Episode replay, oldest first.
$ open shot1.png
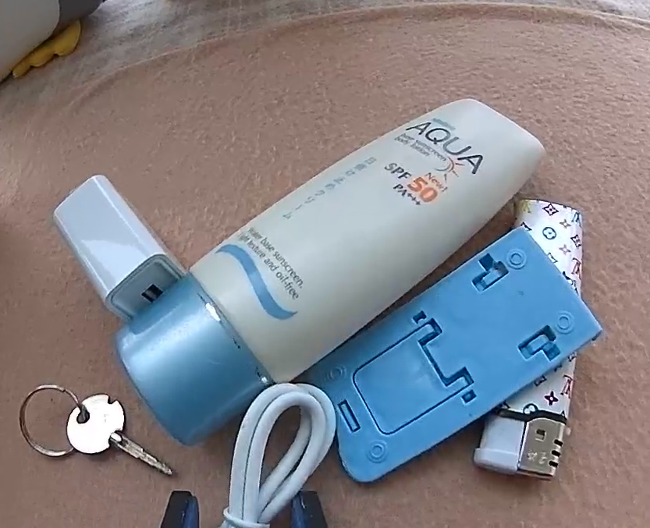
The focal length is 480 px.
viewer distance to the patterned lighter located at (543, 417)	11.0 centimetres.
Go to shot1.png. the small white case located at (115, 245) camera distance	12.8 centimetres.
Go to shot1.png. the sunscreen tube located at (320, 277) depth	11.9 centimetres.
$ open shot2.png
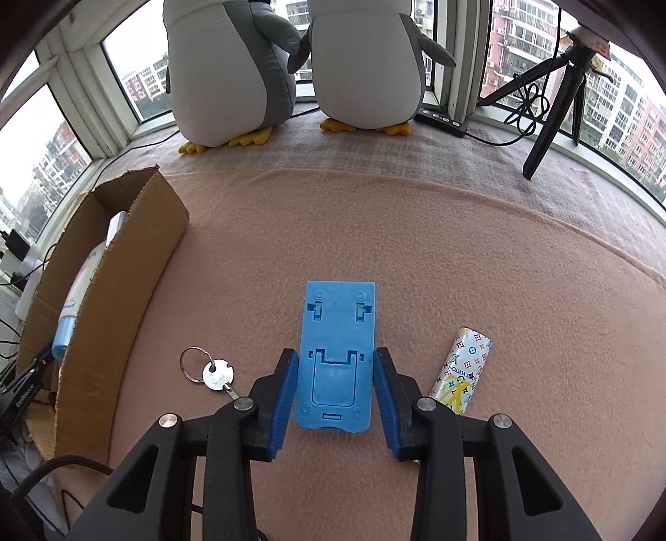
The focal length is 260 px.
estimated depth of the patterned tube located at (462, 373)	12.4 centimetres.
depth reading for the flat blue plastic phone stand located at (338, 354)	11.3 centimetres.
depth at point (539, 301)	14.4 centimetres.
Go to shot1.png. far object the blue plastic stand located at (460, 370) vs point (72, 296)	Point (72, 296).
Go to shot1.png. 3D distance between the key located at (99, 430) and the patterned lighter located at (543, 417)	13.1 centimetres.
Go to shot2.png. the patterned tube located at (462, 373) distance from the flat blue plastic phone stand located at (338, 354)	7.1 centimetres.
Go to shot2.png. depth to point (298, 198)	20.8 centimetres.
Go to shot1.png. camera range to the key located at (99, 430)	13.4 centimetres.
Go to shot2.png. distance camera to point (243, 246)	19.0 centimetres.
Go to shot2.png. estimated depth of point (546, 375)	12.1 centimetres.
